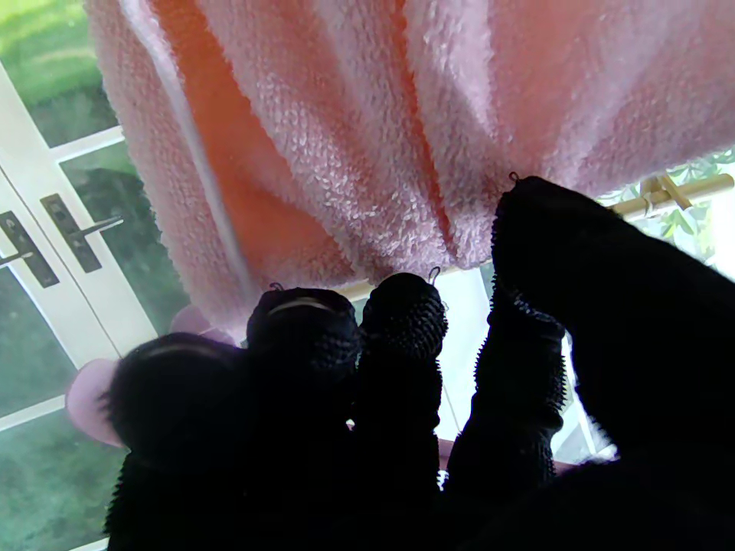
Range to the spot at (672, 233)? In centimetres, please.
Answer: Depth: 55.1cm.
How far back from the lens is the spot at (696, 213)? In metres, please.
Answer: It's 0.560m away.
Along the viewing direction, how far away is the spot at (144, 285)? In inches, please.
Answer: Roughly 16.4in.
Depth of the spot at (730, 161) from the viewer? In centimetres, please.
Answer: It's roughly 54.5cm from the lens.
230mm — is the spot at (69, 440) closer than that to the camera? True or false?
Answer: false
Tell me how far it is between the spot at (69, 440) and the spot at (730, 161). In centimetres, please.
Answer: roughly 88.6cm
